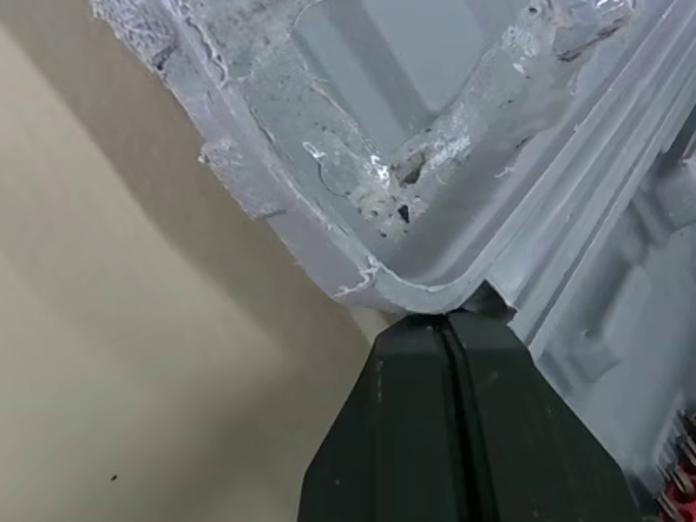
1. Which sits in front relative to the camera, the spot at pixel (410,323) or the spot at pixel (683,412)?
the spot at pixel (410,323)
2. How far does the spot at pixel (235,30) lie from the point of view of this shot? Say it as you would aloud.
ninety-nine millimetres
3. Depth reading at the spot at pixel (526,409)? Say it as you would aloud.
sixty-seven millimetres
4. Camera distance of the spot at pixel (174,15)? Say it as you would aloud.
seventy-seven millimetres
